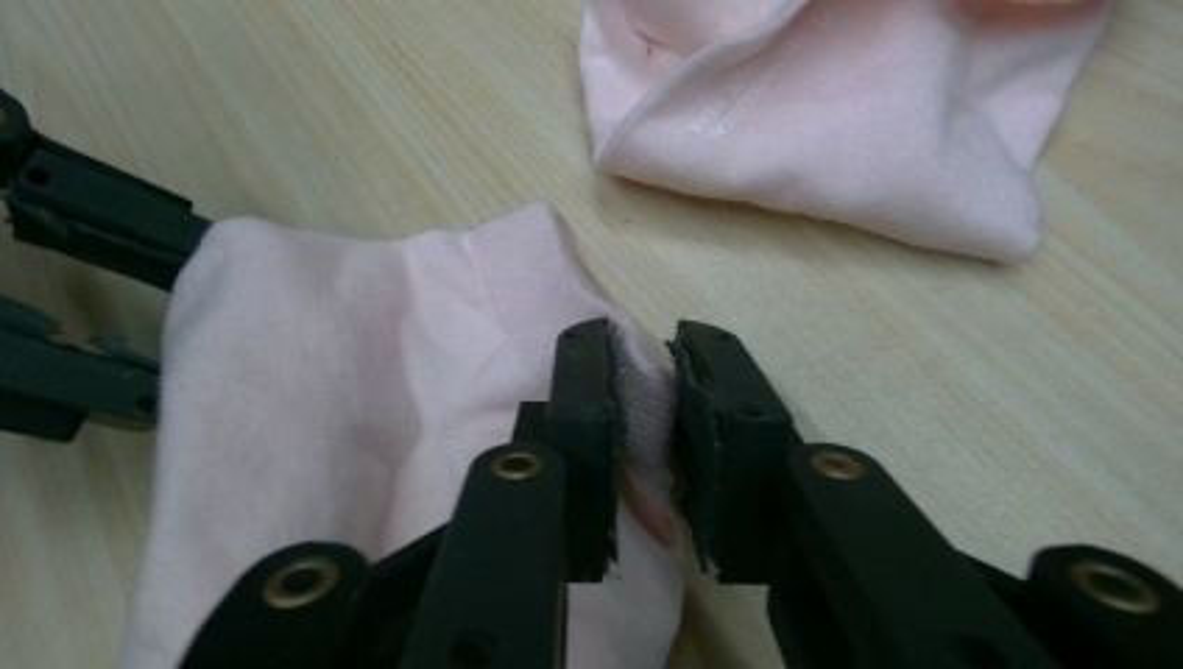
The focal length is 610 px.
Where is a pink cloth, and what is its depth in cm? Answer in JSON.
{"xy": [860, 112], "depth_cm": 11.2}
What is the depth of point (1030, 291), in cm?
11.5
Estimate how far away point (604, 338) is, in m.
0.092
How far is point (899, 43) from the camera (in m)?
0.114
